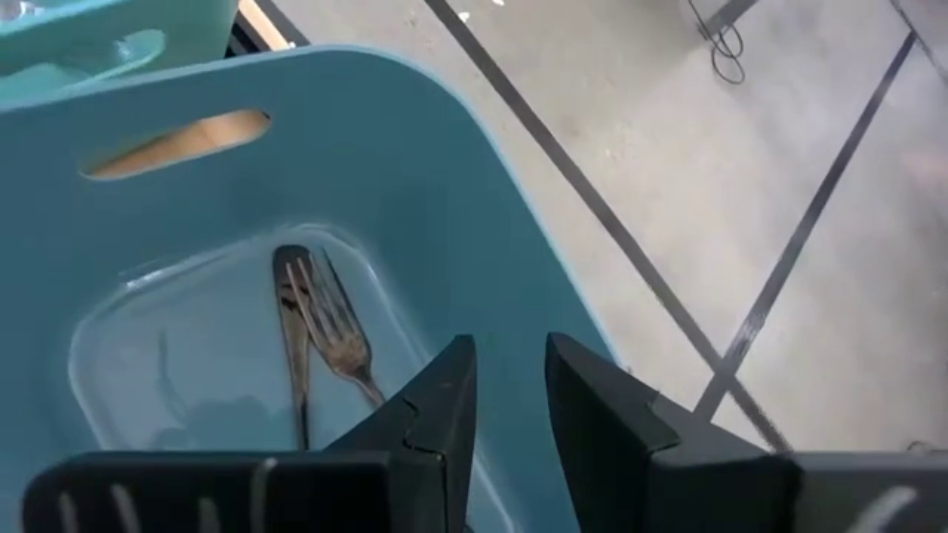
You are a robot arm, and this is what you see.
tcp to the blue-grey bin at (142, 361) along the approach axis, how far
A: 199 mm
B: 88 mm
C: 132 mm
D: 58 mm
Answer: B
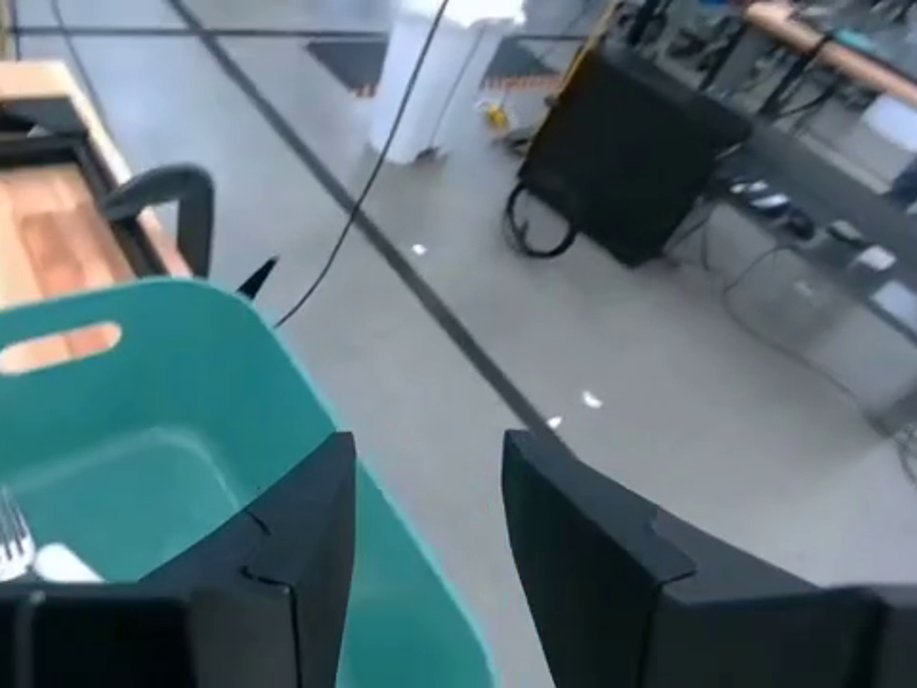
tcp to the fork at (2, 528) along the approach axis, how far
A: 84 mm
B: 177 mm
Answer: B
